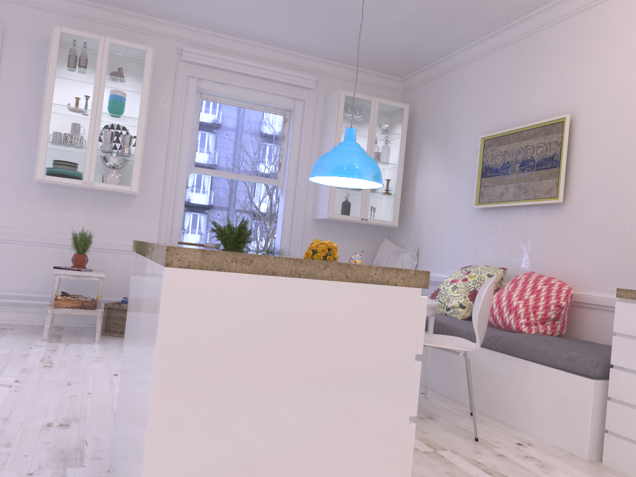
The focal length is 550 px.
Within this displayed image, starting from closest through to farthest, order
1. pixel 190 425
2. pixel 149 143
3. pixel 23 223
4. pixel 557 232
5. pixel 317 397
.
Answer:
1. pixel 190 425
2. pixel 317 397
3. pixel 557 232
4. pixel 23 223
5. pixel 149 143

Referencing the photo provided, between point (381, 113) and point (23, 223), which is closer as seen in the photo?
point (23, 223)

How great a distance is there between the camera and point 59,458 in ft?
6.77

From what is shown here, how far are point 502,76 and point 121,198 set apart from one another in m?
3.58

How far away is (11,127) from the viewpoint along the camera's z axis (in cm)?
480

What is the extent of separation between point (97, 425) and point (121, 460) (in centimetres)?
93

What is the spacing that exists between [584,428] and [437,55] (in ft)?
12.7

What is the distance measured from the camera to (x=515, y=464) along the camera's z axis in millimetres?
2498

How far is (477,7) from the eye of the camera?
4345mm

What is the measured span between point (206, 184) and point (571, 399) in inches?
273

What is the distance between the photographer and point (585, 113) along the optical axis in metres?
3.82

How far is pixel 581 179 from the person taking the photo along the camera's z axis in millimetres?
3795

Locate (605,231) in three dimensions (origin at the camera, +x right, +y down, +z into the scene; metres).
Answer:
(1.86, -0.04, 3.57)

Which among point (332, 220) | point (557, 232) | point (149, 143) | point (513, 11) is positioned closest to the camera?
point (557, 232)

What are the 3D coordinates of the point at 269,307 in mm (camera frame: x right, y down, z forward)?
(-108, 156, 1242)

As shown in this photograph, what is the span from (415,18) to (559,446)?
3.47 metres

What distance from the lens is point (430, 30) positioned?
16.0ft

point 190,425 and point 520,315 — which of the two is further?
point 520,315

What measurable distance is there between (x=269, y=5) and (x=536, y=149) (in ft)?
8.21

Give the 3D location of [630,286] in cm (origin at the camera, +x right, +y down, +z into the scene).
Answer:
(191, 29, 336)

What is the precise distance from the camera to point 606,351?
3.06m

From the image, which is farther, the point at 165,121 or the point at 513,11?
the point at 165,121

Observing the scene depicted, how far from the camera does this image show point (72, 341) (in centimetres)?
426
